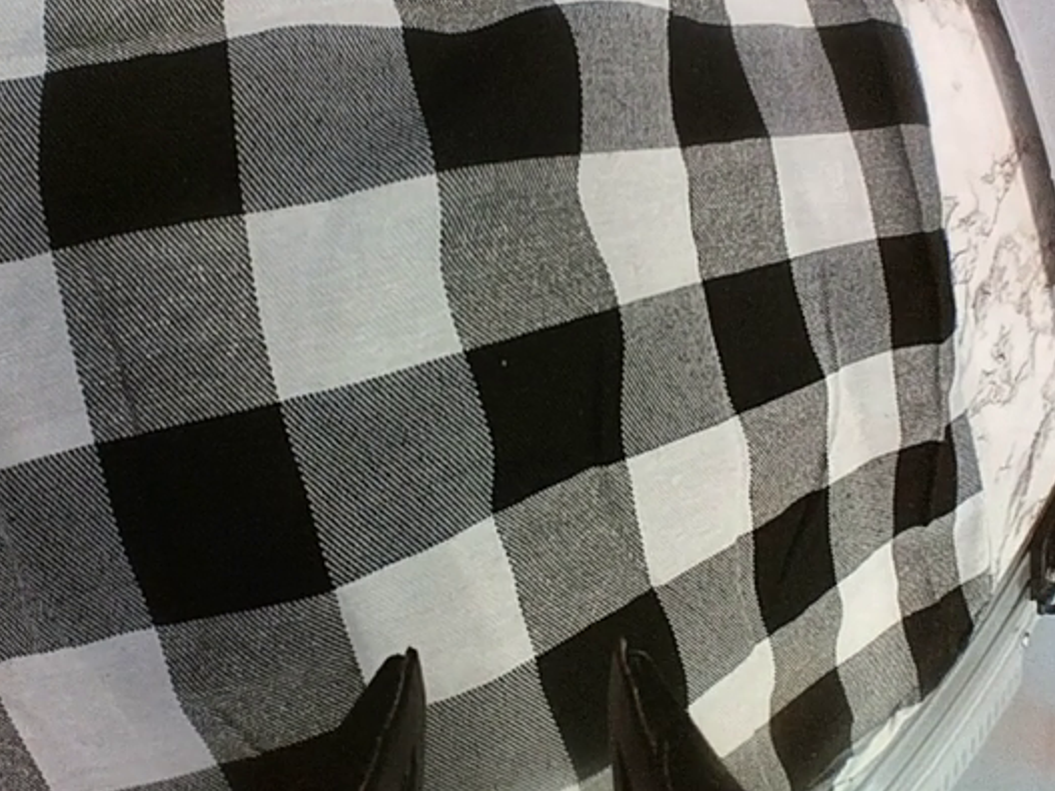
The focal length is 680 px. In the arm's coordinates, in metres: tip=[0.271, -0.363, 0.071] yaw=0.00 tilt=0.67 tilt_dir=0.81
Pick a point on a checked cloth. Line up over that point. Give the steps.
Checked cloth: pixel (403, 241)
Spot straight below the gripper: (408, 591)
Offset right in the image: about 0.001 m
Offset up in the image: about 0.075 m
Image right, in the arm's axes = (cos(yaw), sin(yaw)) = (cos(0.00), sin(0.00)) = (1.000, 0.000)
Image up, in the arm's axes = (-sin(yaw), cos(yaw)) = (0.000, 1.000)
Move = offset right * image right + offset up * image up = 0.001 * (1.000, 0.000) + 0.075 * (0.000, 1.000) = (0.001, 0.075) m
New position = tip + move = (0.271, -0.363) + (0.001, 0.075) = (0.272, -0.288) m
Length of the move = sqrt(0.001^2 + 0.075^2) = 0.075 m
Lined up already (within 0.02 m)? 0.075 >= 0.02, so no
